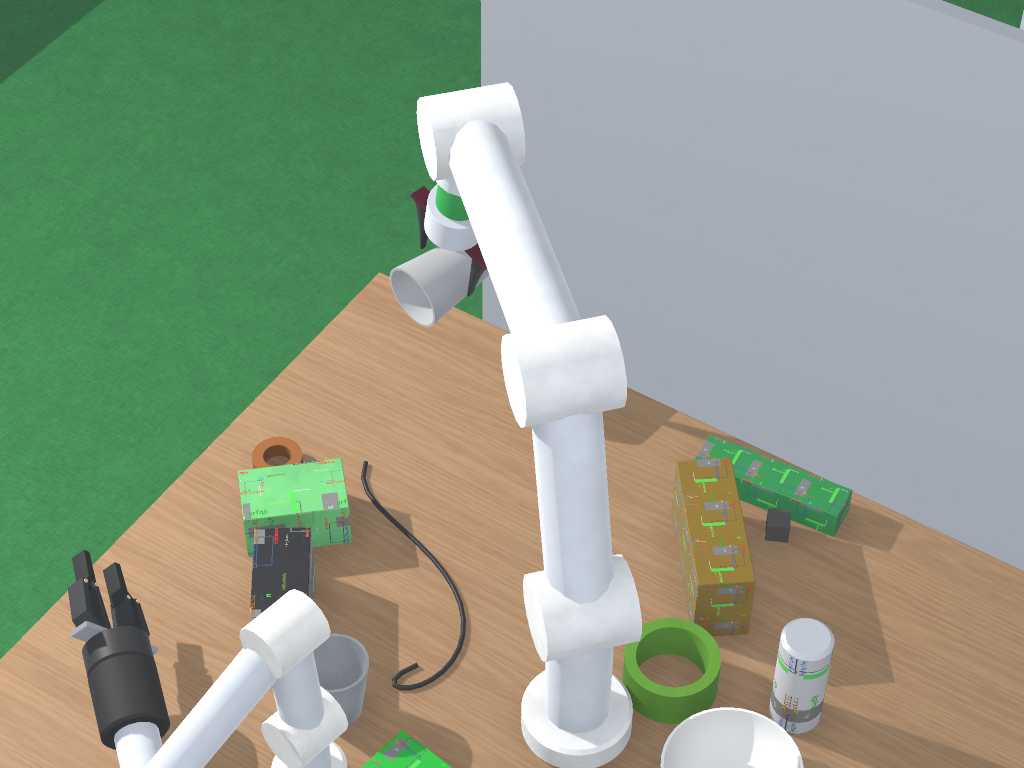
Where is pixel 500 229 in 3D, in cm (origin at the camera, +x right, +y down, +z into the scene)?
(-1.1, -14.8, 211.6)

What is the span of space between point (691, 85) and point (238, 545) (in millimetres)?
748

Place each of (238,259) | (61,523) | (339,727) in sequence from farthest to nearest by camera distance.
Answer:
(238,259) → (61,523) → (339,727)

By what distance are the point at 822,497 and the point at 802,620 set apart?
0.265 meters

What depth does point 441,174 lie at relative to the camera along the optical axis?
2.265m

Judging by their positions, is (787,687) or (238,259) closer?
(787,687)

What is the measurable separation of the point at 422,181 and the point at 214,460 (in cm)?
172.7

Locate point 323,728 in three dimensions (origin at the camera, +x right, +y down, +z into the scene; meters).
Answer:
(-0.182, 0.332, 2.130)

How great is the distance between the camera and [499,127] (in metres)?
2.251

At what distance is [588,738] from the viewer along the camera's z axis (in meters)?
2.224

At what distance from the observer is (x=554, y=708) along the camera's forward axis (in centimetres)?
221.5

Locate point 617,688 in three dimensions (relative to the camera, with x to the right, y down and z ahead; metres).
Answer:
(0.108, 0.312, 2.265)

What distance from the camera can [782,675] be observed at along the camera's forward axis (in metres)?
2.212

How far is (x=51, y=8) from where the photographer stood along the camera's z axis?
4523mm

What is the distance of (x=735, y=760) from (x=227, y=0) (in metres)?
2.706

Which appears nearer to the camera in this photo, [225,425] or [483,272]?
[483,272]

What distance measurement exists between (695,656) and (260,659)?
0.508 meters

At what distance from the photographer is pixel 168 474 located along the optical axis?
3674 millimetres

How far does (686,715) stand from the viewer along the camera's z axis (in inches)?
89.39

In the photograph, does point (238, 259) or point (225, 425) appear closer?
point (225, 425)

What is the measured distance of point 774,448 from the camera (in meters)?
2.918

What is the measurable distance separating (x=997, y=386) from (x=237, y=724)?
103.7 cm

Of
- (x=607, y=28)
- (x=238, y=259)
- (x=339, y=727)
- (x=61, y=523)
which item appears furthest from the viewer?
(x=238, y=259)
